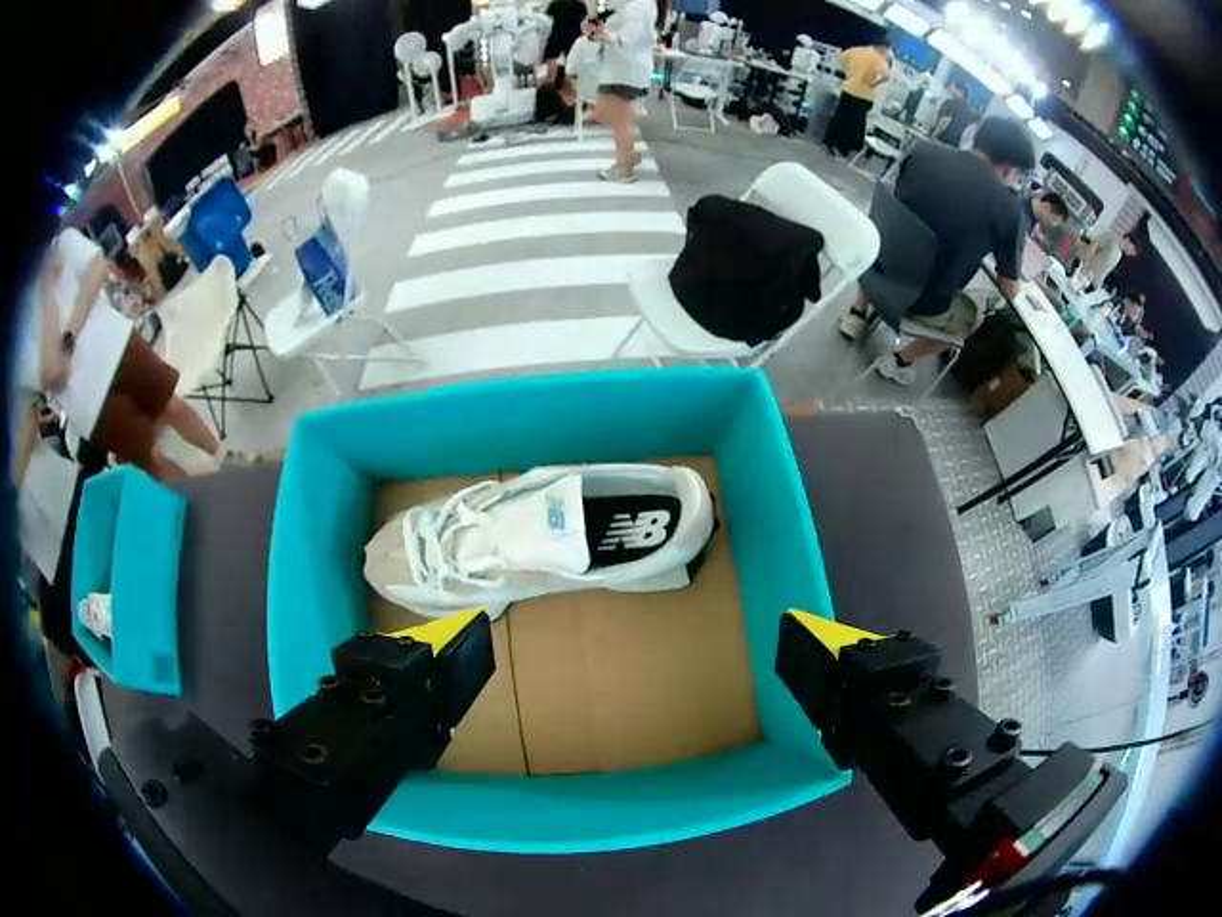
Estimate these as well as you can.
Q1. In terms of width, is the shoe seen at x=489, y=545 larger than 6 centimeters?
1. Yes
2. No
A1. 1.

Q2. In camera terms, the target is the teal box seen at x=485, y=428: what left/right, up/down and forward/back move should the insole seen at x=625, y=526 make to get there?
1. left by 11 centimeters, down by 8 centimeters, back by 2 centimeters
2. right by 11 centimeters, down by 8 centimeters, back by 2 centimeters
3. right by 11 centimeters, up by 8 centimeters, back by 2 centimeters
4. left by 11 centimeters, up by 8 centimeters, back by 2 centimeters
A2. 4.

